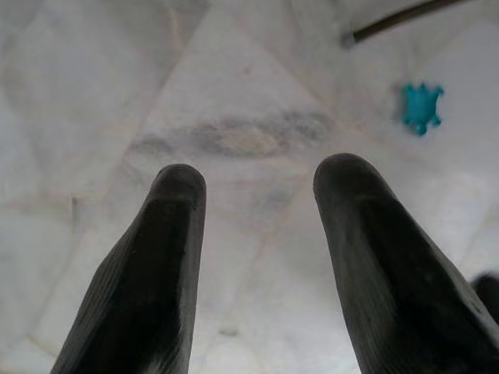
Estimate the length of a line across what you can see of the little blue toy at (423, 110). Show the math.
Physical size ≈ 9.0 cm
Edges: (423, 83), (423, 134)
Size in pixels = 134 − 83 = 51 px
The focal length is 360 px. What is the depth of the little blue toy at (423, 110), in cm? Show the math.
Depth = focal length × physical size ÷ size in pixels = 360 × 9.0 ÷ 51 = 63.5 cm
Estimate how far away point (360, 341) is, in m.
0.074
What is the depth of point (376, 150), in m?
0.631
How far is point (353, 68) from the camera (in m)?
0.648
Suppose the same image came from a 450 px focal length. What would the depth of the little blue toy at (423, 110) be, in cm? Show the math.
Depth = focal length × physical size ÷ size in pixels = 450 × 9.0 ÷ 51 = 79.4 cm
